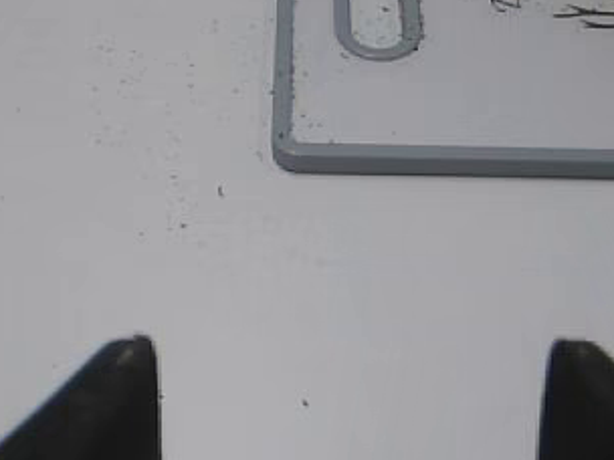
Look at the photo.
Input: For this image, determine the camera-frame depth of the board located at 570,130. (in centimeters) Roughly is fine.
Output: 42 cm
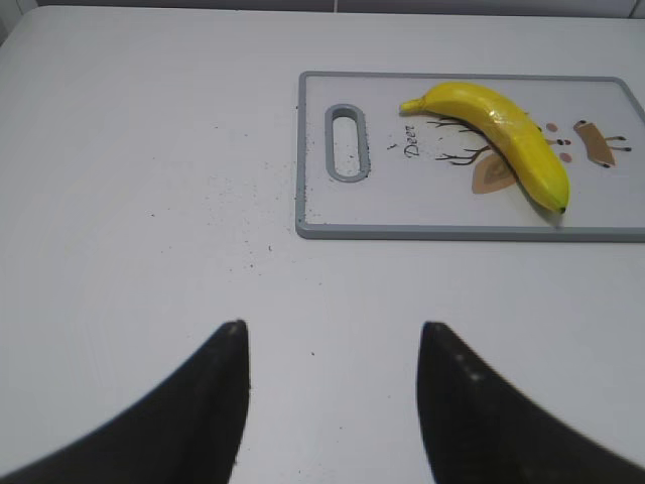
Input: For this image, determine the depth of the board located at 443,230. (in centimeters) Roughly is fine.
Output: 41 cm
